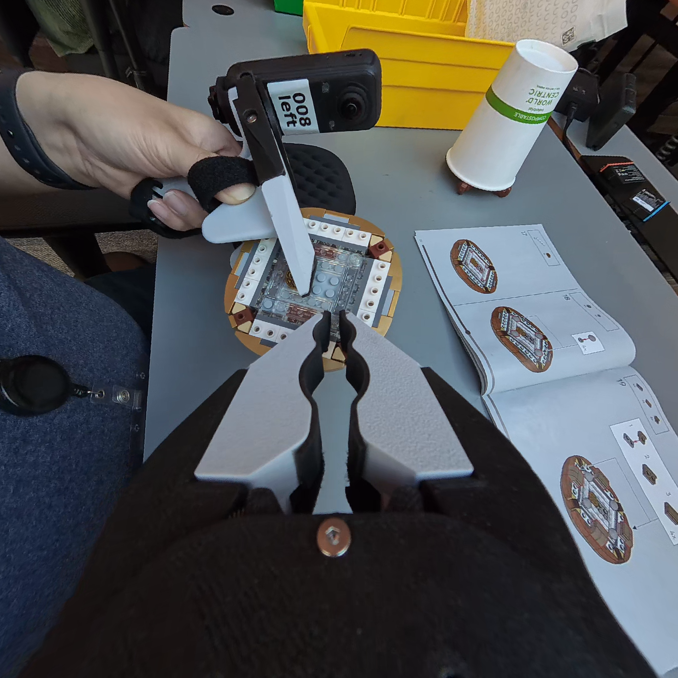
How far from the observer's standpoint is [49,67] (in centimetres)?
94.6

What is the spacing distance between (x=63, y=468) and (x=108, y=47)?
1.029 meters

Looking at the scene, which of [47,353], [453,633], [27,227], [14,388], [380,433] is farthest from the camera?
[27,227]

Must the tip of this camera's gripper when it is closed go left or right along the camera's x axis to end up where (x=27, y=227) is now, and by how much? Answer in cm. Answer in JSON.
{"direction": "left", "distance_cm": 33.3}

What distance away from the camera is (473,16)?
405 mm

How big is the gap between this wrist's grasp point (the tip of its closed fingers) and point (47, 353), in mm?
170

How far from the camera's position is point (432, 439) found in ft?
0.237

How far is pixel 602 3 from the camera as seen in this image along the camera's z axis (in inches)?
11.72

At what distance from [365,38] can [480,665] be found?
0.446 metres

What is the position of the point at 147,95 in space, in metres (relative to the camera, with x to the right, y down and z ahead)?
(-0.118, -0.150, 0.175)

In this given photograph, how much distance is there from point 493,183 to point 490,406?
26.9 cm

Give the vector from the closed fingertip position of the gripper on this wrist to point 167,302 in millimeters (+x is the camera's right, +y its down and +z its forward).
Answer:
(-147, -18, 92)

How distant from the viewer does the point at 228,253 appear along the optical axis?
0.275 meters

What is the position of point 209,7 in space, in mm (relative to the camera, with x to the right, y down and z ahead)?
(-215, -552, 474)

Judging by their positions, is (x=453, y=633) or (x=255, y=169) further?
(x=255, y=169)

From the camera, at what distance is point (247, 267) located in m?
0.171

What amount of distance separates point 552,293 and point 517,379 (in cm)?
13.1

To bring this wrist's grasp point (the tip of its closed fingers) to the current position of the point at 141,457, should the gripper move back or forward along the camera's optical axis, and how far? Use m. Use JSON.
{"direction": "forward", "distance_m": 0.052}

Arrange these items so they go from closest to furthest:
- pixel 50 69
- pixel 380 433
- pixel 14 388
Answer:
1. pixel 380 433
2. pixel 14 388
3. pixel 50 69

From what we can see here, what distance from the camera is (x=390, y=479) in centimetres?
6.8

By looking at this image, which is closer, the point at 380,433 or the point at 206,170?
the point at 380,433

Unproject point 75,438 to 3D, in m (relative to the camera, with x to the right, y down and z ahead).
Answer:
(-0.154, 0.058, 0.166)

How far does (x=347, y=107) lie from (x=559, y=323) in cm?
27.7

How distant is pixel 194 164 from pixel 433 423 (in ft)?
0.592

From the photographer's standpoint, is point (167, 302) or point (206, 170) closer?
point (206, 170)

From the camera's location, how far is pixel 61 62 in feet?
2.904

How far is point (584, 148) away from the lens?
45.9 cm
